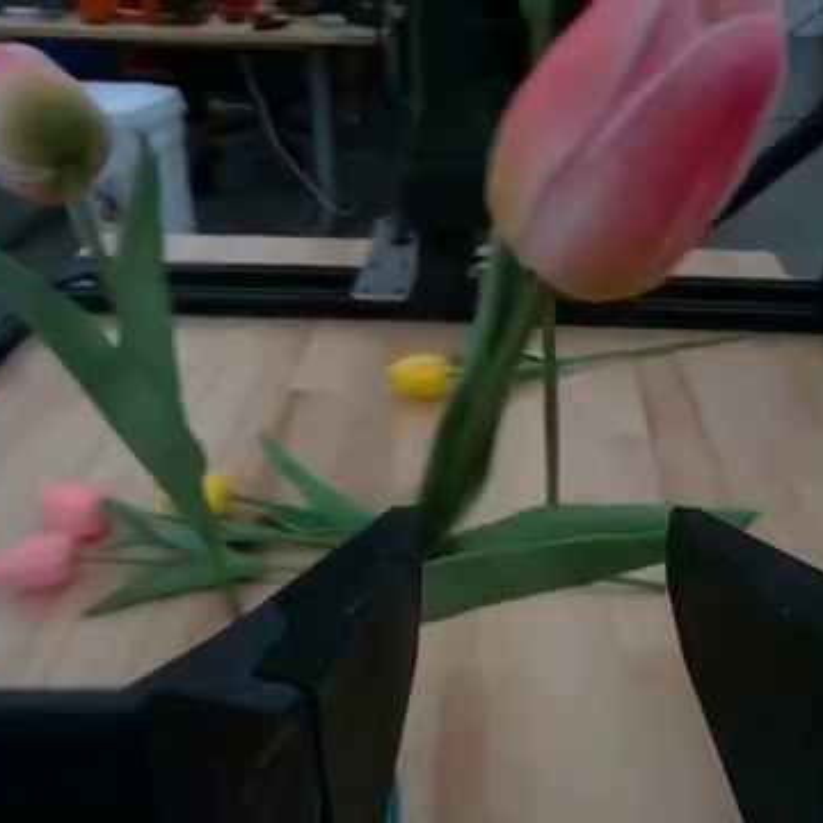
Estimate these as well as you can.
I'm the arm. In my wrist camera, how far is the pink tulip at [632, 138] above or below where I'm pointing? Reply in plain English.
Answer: Viewed through the wrist-mounted camera, the pink tulip at [632, 138] is displaced vertically from the gripper's boresight by 5.7 centimeters up.
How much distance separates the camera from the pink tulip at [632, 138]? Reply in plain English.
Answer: The depth of the pink tulip at [632, 138] is 9.4 centimeters.
